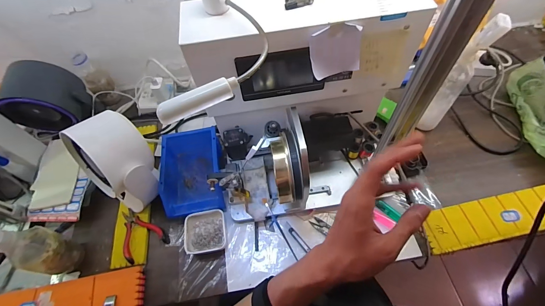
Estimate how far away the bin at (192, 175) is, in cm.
61.8
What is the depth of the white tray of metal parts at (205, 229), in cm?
56.4
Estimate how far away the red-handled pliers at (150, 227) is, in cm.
58.6
